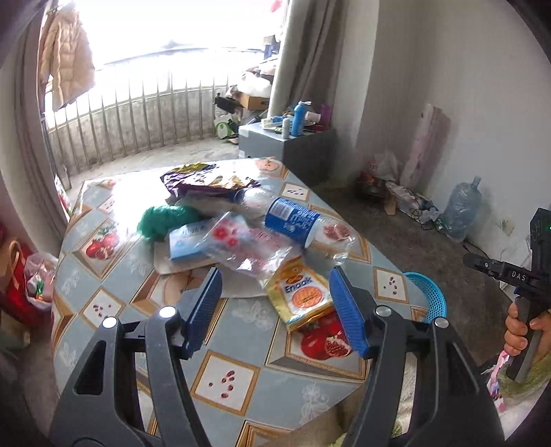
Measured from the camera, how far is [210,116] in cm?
207.8

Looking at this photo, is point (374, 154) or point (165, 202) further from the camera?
point (374, 154)

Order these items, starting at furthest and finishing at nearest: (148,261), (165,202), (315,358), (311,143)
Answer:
1. (311,143)
2. (165,202)
3. (148,261)
4. (315,358)

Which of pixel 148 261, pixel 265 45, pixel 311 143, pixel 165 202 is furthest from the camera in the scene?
pixel 265 45

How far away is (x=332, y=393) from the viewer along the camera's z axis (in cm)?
18.0

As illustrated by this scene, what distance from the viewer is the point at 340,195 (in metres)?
1.42

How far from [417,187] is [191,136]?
2.35 m

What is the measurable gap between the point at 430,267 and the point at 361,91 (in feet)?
3.86

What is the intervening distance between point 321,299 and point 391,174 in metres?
1.56

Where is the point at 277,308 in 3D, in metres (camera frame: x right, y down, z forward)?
(0.001, 0.120, 0.264)

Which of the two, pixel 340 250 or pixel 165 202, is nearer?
pixel 340 250

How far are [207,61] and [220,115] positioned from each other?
2.135 feet

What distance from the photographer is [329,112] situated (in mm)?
1253

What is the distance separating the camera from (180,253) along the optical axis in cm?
28.7

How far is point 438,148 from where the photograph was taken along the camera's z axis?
125.4 cm

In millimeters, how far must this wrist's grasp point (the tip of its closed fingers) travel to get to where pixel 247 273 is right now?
166

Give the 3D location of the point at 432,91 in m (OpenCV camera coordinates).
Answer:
(1.251, -1.028, 1.111)

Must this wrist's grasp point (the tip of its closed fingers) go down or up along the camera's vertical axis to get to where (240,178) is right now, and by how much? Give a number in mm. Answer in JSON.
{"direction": "up", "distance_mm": 119}

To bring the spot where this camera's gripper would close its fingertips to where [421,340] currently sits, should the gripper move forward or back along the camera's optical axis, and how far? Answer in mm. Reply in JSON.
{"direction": "back", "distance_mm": 72}

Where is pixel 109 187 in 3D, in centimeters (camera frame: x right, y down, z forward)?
(-48.3, -9.1, 46.4)

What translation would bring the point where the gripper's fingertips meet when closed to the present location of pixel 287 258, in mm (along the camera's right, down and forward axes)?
(17, 25, 186)

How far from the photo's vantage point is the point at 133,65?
126.9 cm

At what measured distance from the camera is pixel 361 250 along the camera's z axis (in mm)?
372

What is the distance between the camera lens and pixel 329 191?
1.45 meters

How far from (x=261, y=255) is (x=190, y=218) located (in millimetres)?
148

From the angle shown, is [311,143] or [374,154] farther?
[374,154]

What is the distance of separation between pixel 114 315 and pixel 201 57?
2345 millimetres
